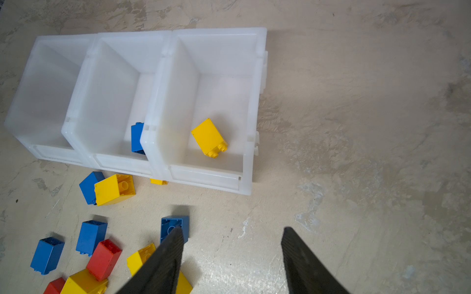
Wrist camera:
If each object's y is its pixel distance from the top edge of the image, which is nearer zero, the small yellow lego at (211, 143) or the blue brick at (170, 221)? the small yellow lego
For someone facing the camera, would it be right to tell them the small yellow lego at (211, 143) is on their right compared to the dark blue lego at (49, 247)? no
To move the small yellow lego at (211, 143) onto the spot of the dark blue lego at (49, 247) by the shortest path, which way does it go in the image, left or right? left
